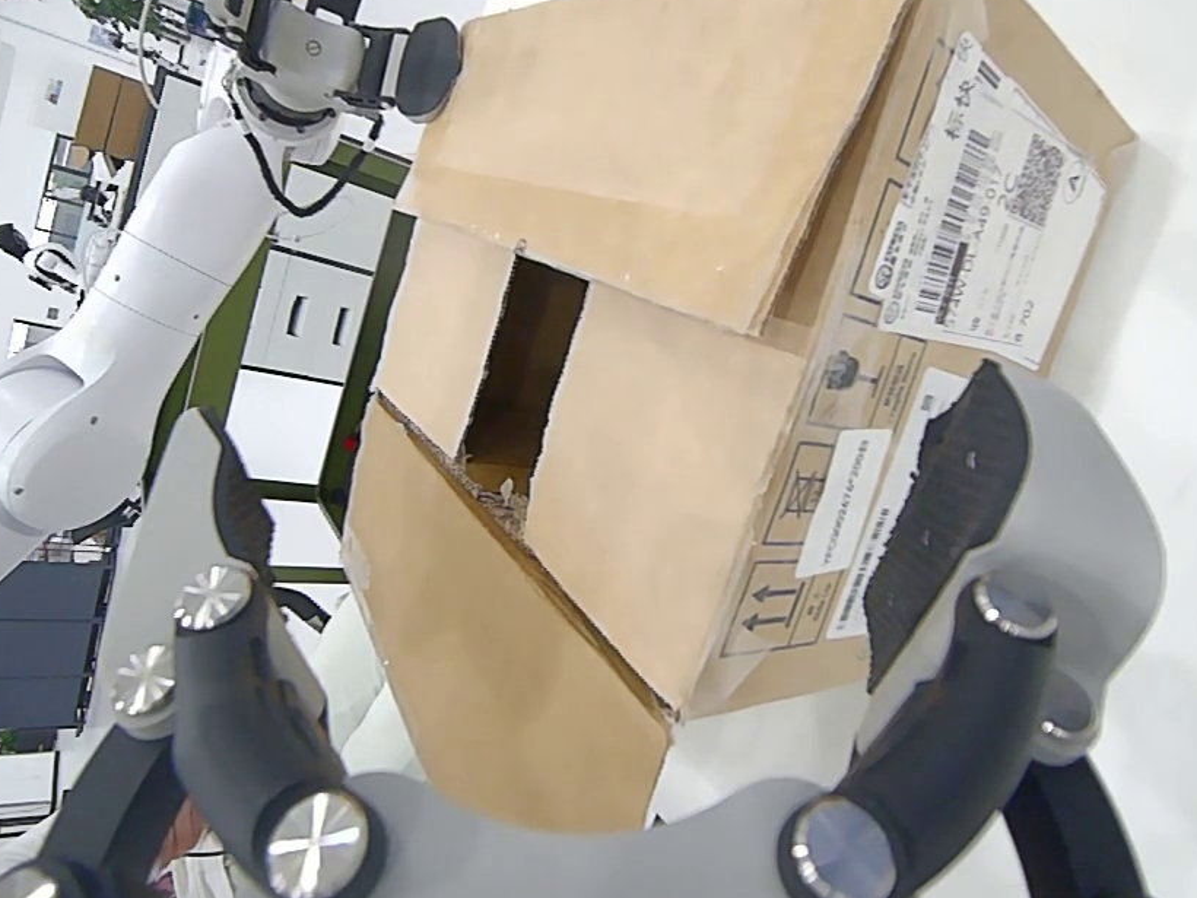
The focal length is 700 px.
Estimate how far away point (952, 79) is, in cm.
18.8
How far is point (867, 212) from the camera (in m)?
0.185
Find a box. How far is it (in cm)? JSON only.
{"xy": [732, 224], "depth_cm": 20.4}
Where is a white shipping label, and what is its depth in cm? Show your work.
Location: (999, 208)
Endpoints: (950, 340), (1036, 108)
Span in pixels = sqrt((1036 - 950)**2 + (340 - 108)**2) = 247 px
Actual span ~ 7.8 cm
Depth = focal length * actual span / span in pixels = 700 * 7.8 / 247 = 22.1 cm
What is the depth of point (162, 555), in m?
0.091
